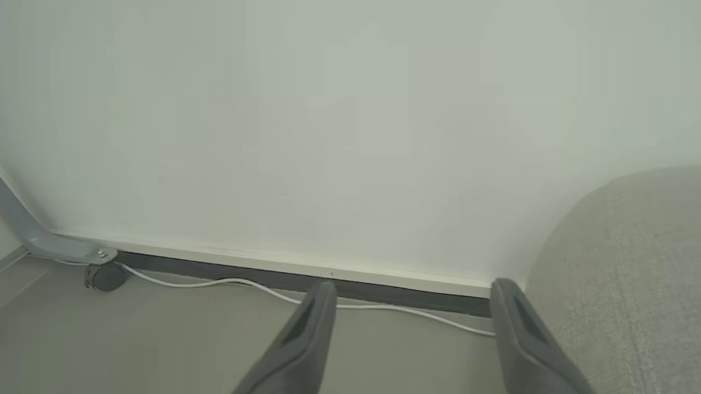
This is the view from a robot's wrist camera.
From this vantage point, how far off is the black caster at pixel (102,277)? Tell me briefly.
The black caster at pixel (102,277) sits 78.7cm from the camera.

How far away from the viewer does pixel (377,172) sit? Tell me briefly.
Pixel (377,172) has a depth from the camera of 52.0cm.

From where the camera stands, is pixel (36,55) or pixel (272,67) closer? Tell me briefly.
Depth-wise, of pixel (36,55) and pixel (272,67), the nearer is pixel (272,67).

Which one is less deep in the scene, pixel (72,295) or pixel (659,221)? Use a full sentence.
In the depth comparison of pixel (72,295) and pixel (659,221), the closer one is pixel (659,221).

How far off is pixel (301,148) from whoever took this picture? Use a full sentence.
From where the picture was taken, pixel (301,148) is about 54.4cm away.

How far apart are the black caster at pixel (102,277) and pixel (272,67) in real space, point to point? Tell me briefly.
Straight-line distance, the black caster at pixel (102,277) to pixel (272,67): 57.1cm.

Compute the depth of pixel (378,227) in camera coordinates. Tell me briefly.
The depth at pixel (378,227) is 57.2cm.

